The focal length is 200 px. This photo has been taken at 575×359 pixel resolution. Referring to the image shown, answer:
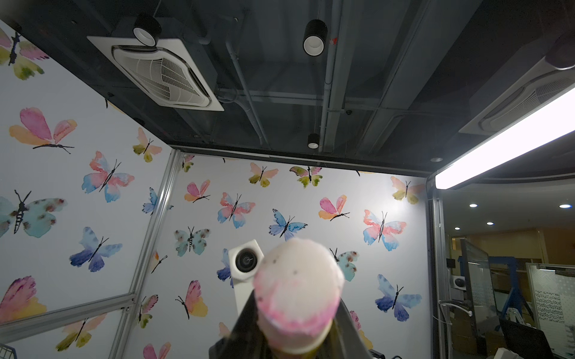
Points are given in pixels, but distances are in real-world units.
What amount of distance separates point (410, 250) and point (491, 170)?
0.335m

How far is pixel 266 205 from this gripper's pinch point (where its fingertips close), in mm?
695

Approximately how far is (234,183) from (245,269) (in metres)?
0.662

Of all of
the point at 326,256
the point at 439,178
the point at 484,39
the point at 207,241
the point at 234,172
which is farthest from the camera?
the point at 484,39

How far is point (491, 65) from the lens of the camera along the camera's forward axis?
7.078ft

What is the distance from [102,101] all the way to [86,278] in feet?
1.573

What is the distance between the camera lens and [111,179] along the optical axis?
62.6 centimetres

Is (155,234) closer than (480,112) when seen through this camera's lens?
Yes

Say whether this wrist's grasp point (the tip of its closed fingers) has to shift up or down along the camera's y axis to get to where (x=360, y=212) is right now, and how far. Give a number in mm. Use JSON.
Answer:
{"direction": "down", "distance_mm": 51}

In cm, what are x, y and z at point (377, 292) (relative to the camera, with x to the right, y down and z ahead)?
(29.2, 34.1, 67.2)

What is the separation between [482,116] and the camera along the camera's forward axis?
2.291m

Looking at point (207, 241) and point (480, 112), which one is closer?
point (207, 241)

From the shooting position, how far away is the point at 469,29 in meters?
1.876

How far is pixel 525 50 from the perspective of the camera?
1835mm

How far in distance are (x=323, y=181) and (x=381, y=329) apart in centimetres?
49.2

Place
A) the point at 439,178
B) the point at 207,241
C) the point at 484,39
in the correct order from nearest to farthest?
1. the point at 439,178
2. the point at 207,241
3. the point at 484,39

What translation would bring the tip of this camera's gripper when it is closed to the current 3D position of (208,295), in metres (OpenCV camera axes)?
(-0.293, 0.326, 0.623)

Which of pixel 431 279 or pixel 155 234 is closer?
pixel 431 279

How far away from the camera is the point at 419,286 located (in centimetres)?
66.6

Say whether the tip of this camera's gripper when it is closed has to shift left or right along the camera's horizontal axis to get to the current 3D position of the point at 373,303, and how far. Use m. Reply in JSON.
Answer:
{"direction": "right", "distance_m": 0.276}

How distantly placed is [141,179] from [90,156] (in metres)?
0.178

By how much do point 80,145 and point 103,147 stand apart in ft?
0.189

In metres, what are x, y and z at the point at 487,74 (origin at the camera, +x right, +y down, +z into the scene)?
(2.204, -1.142, 2.252)

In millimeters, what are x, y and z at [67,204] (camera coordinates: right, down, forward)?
(-581, 52, 523)

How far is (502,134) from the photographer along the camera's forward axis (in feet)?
1.471

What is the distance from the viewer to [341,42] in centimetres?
170.9

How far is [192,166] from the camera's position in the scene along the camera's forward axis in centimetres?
85.8
